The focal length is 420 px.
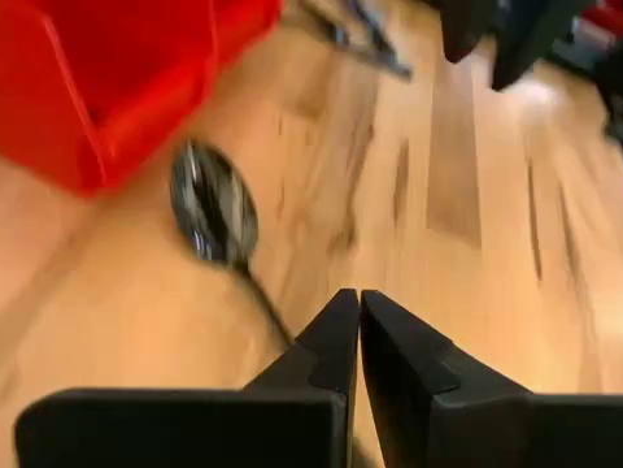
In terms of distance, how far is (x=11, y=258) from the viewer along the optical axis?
0.183 meters

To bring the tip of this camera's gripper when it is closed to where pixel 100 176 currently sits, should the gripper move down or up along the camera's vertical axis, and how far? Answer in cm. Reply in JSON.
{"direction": "up", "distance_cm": 4.7}

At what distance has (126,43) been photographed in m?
0.262

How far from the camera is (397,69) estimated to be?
0.402 m

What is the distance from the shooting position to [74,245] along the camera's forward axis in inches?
7.74

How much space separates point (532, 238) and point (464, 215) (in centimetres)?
6.2

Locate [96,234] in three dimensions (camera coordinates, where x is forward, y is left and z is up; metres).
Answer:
(0.204, 0.105, 0.000)

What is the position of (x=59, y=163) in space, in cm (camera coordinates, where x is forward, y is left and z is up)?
(19.5, 11.9, 3.3)

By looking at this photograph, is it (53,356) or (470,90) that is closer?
(53,356)

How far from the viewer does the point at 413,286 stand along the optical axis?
25.4 centimetres

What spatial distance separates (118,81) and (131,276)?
0.444 feet

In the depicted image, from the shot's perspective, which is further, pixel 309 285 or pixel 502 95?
pixel 502 95

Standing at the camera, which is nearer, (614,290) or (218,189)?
(218,189)

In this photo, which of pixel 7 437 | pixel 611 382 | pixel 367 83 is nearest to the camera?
pixel 7 437

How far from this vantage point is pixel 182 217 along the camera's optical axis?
0.212 meters

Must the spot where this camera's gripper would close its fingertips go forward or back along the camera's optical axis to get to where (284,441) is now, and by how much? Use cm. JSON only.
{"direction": "back", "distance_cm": 7.4}

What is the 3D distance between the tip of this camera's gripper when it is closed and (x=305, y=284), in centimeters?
12.0

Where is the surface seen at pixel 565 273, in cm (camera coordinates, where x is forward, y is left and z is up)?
(31.0, -18.8, -2.9)

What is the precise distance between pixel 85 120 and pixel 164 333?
9.7 centimetres

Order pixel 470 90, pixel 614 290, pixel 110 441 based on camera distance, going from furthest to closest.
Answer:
pixel 470 90 → pixel 614 290 → pixel 110 441

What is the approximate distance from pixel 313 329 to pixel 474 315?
8.08 inches

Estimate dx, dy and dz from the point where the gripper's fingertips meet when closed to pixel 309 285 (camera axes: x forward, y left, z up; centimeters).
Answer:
(12.0, 1.1, -0.8)

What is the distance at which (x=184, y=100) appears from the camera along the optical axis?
0.797 feet

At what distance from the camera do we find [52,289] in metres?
0.182

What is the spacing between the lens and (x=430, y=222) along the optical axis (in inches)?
11.50

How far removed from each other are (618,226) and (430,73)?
0.735ft

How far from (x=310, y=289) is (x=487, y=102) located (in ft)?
1.024
